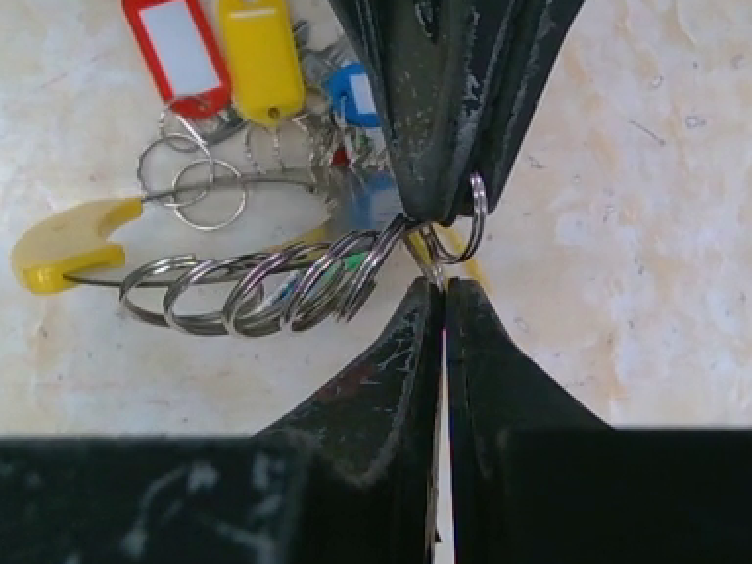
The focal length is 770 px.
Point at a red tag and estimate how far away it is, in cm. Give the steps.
Pixel: (163, 10)
Edges: (143, 57), (210, 28)
Size in the image = √((210 - 143)² + (57 - 28)²) = 73 px
Real size ≈ 2.2 cm
Distance from the camera = focal length · real size / size in the image = 770 · 2.2 / 73 = 23.2 cm
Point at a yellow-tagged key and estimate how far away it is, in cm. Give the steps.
Pixel: (267, 85)
Edges: (228, 58), (295, 45)
Size in the image = √((295 - 228)² + (58 - 45)²) = 68 px
Real size ≈ 2.1 cm
Distance from the camera = focal length · real size / size in the image = 770 · 2.1 / 68 = 23.8 cm
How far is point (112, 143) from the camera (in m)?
0.230
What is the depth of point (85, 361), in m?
0.223
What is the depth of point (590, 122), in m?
0.303
